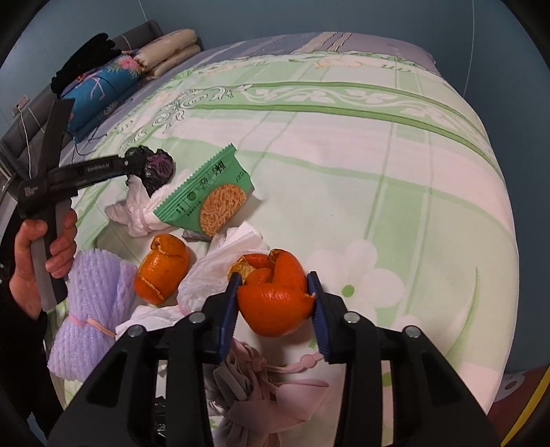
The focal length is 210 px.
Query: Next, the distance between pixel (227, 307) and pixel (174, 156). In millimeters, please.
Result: Taking depth into account, pixel (227, 307) and pixel (174, 156) are 263 millimeters apart.
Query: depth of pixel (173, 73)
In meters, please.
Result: The distance between the lens and pixel (173, 73) is 0.972 meters.
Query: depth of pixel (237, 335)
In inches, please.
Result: In this image, the depth of pixel (237, 335) is roughly 5.1 inches.
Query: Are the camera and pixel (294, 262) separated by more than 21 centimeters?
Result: no
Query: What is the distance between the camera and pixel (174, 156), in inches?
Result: The z-distance from the camera to pixel (174, 156) is 10.8 inches.
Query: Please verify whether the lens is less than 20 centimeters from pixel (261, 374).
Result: yes
